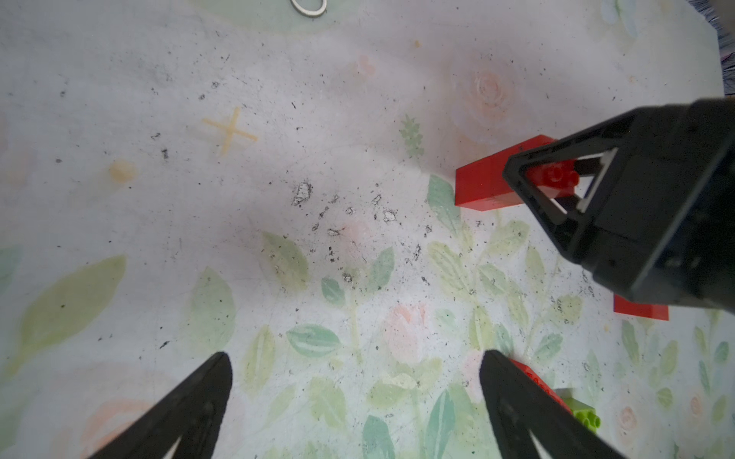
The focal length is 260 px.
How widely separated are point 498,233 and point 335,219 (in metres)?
0.159

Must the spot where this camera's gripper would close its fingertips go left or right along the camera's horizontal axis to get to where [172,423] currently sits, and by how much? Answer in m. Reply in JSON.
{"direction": "left", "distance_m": 0.047}

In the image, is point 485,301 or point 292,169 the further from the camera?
point 485,301

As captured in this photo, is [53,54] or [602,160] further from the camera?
[53,54]

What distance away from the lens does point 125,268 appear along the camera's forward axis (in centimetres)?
14.4

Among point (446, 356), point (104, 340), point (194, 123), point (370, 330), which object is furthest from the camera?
point (446, 356)

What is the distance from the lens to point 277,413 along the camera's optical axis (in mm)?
163

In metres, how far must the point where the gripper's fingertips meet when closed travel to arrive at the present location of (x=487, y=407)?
0.050

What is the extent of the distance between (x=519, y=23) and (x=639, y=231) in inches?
11.87

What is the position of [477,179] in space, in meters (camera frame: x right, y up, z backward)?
(0.097, 0.033, -0.211)

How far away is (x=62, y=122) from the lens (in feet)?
0.462

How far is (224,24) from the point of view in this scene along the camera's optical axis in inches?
6.94

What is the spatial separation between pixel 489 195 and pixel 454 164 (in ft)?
0.155

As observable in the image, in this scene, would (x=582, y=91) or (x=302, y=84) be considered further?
(x=582, y=91)

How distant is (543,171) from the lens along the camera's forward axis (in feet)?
0.538

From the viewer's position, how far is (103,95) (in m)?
0.148

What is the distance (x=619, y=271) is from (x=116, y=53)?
27.0cm

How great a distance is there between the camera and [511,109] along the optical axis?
268 millimetres

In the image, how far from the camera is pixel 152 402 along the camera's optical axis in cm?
14.2

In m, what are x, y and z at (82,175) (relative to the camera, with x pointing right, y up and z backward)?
(-0.152, 0.024, -0.141)

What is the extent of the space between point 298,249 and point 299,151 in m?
0.065

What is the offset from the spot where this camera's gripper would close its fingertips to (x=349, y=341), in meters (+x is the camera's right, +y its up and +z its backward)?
(-0.007, -0.029, -0.088)

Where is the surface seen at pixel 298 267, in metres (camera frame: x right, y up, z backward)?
(-0.042, -0.029, -0.176)

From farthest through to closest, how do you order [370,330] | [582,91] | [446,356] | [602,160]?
[582,91]
[446,356]
[370,330]
[602,160]

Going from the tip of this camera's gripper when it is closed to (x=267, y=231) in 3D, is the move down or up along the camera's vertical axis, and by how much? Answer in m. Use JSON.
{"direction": "up", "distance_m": 0.045}

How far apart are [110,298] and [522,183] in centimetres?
24.9

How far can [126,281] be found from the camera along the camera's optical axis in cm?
14.3
